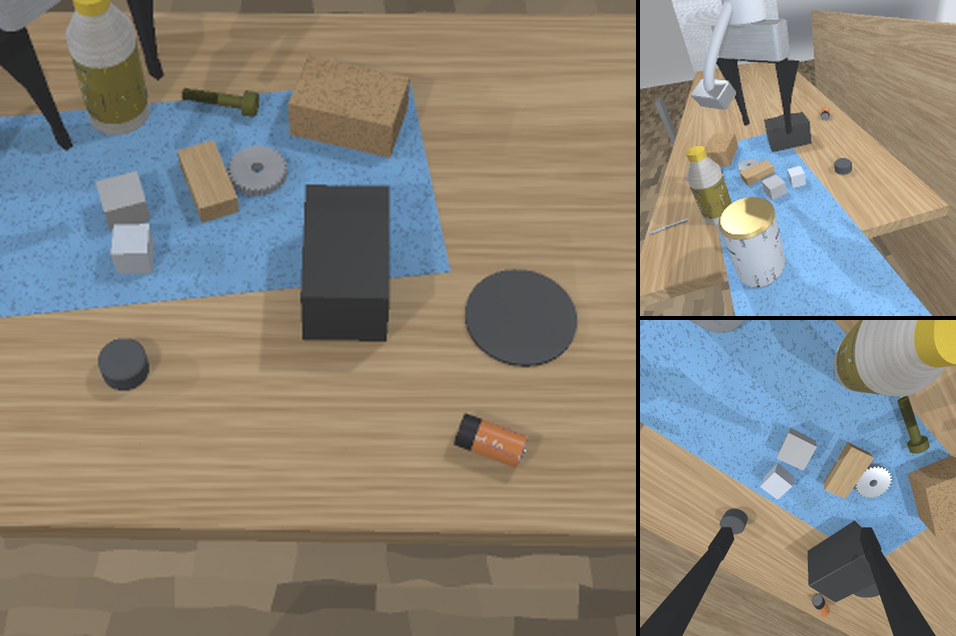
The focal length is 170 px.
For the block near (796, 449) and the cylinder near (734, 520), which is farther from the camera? The cylinder
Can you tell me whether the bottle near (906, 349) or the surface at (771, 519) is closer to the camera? The bottle near (906, 349)
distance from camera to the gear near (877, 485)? 248 millimeters
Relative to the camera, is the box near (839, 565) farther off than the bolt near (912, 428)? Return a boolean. True
